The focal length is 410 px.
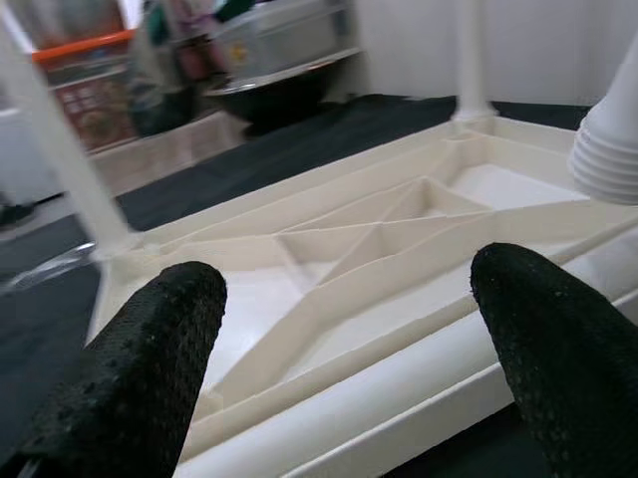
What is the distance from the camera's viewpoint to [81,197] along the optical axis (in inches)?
15.03

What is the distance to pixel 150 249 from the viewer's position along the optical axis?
1.272 ft

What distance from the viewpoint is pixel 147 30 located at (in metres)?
0.988

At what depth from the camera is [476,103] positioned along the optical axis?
481 millimetres

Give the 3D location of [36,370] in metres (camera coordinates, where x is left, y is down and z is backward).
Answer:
(0.222, 0.105, -0.307)

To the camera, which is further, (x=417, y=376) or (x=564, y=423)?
(x=417, y=376)

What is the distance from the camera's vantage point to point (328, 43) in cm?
85.2

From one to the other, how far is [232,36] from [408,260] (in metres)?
0.775

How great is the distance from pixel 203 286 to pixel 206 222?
0.333 m

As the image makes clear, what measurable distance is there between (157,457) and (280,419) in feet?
0.349

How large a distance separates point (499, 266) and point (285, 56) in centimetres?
84.1

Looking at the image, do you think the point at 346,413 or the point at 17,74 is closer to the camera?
the point at 346,413

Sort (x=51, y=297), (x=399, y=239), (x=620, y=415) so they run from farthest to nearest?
(x=51, y=297) > (x=399, y=239) > (x=620, y=415)

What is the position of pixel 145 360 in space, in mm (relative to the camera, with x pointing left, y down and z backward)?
(28, 20, -63)

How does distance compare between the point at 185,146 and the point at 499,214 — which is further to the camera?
the point at 185,146

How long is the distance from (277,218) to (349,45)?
614 mm

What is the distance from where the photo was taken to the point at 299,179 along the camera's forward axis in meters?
0.435

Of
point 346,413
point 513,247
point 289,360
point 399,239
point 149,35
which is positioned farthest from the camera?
point 149,35

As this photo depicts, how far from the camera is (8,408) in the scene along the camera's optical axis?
28.0 centimetres

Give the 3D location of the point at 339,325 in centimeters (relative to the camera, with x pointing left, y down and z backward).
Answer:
(-1.0, 5.9, -26.5)

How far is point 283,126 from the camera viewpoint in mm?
773

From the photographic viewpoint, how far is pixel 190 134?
3.480ft
